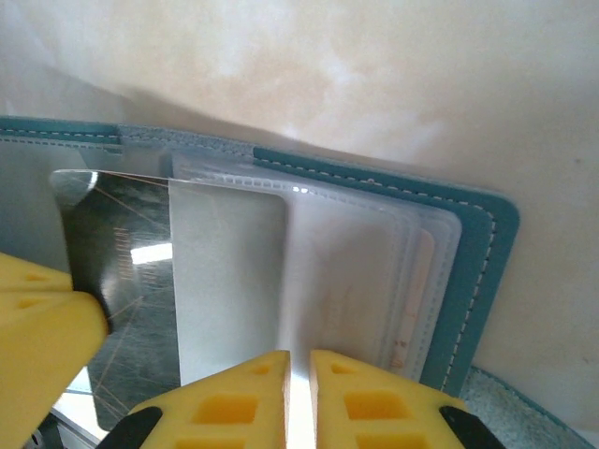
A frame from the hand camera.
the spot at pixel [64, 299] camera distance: 8.9 cm.
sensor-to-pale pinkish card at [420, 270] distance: 7.6 cm.
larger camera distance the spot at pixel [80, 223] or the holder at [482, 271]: The spot at pixel [80, 223].
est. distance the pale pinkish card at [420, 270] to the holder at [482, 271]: 1.2 cm.
